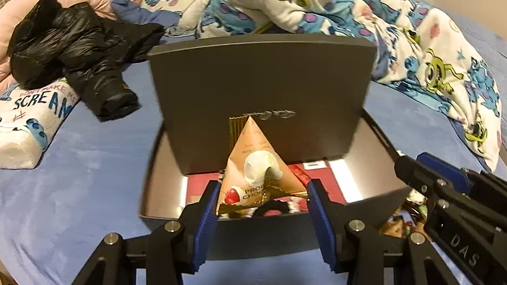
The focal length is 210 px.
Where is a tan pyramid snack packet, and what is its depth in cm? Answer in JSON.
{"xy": [256, 174], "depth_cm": 10.7}
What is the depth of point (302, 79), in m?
0.27
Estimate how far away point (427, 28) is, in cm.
59.1
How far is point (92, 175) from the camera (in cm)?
31.2
